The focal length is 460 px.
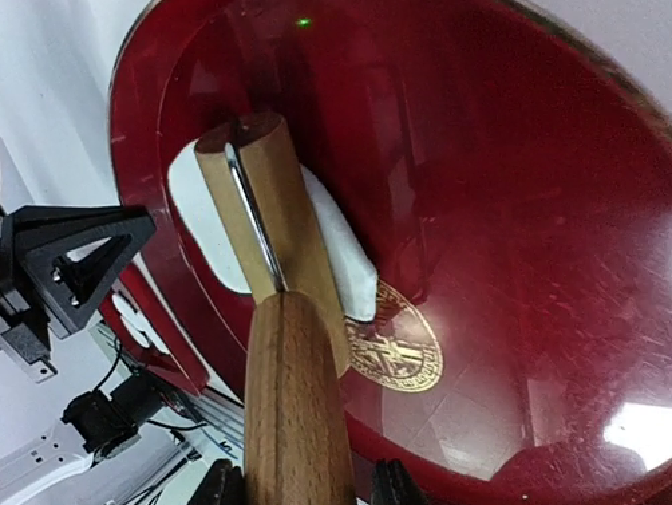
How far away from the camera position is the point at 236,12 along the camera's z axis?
132 mm

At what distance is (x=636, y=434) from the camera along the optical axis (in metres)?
0.128

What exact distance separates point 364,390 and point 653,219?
0.559 feet

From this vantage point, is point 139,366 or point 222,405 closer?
point 222,405

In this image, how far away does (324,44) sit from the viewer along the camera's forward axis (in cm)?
12.1

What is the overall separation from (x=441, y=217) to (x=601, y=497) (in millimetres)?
146

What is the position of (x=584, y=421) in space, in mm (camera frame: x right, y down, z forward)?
(89, 60, 142)

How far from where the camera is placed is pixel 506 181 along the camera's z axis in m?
0.112

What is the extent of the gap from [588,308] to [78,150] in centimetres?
34.8

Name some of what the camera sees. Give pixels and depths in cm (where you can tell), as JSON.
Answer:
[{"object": "white dough", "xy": [197, 231]}, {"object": "red plate", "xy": [541, 189], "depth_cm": 10.7}, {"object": "wooden roller", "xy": [280, 311], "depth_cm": 13.3}]

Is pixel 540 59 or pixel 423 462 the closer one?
pixel 540 59

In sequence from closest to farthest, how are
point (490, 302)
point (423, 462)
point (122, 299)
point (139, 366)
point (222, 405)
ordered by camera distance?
point (490, 302) → point (423, 462) → point (222, 405) → point (122, 299) → point (139, 366)

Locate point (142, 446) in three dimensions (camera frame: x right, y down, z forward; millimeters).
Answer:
(-363, 370, 770)

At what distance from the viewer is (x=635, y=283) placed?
0.103m

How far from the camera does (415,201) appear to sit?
13.7 cm

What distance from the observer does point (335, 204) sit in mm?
159

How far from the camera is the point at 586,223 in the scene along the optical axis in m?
0.104

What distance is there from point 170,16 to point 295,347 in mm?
115
